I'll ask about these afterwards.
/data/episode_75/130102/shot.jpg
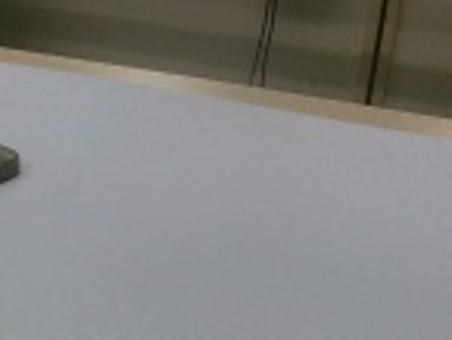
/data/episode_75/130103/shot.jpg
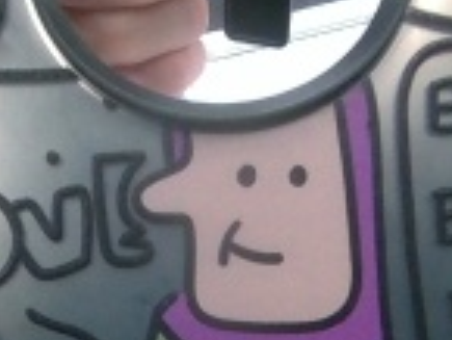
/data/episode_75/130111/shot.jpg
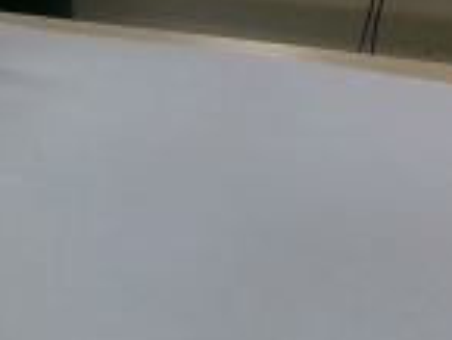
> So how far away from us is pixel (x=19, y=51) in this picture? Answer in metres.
Around 0.54 m.
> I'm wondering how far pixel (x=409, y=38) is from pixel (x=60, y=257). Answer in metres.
Straight line: 1.43 m.
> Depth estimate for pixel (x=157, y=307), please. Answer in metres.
Around 0.25 m.
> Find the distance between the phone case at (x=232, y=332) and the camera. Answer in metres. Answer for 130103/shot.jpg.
Looks like 0.08 m.
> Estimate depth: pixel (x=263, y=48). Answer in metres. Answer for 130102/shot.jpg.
Looks like 1.64 m.
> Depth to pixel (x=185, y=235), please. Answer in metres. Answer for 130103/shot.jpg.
It's 0.08 m away.
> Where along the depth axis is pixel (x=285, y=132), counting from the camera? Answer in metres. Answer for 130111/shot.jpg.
It's 0.39 m away.
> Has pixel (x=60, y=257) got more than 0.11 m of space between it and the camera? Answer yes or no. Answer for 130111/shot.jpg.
yes
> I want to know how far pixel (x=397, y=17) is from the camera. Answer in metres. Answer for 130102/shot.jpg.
It's about 1.56 m away.
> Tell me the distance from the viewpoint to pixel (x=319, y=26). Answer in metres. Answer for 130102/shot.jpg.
Around 1.59 m.
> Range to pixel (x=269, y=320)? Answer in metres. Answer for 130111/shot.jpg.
0.24 m.
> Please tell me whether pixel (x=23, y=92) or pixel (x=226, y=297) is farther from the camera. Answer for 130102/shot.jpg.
Looks like pixel (x=23, y=92).
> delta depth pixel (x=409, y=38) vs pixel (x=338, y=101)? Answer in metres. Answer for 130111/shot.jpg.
I'd say 1.16 m.
